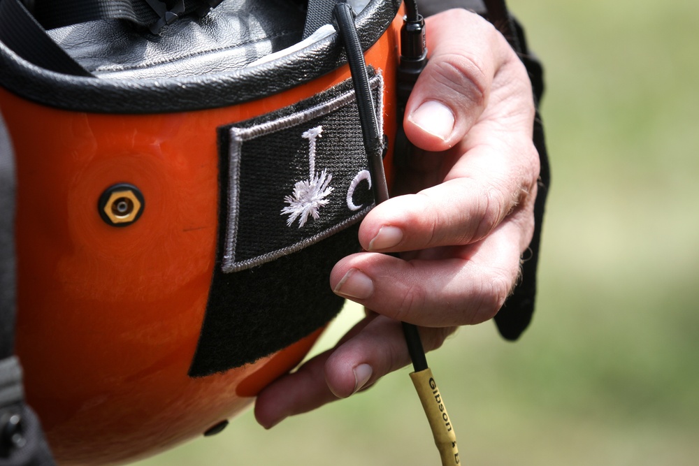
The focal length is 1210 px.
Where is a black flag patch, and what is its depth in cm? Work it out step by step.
Position in the image: (284, 225)
Endpoints: (231, 367), (338, 84)
Apparent span = √((338 − 231)² + (367 − 84)²) = 303 px
Physical span ≈ 10.1 cm
Depth = focal length × physical span ÷ apparent span = 1210 × 10.1 ÷ 303 = 40.3 cm
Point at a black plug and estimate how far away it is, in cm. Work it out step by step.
Position in the image: (409, 77)
Endpoints: (398, 165), (416, 13)
Apparent span = √((416 − 398)² + (165 − 13)²) = 153 px
Physical span ≈ 5.6 cm
Depth = focal length × physical span ÷ apparent span = 1210 × 5.6 ÷ 153 = 44.3 cm
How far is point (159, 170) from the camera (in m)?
0.374
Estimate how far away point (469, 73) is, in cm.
45.9
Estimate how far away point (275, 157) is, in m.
0.390
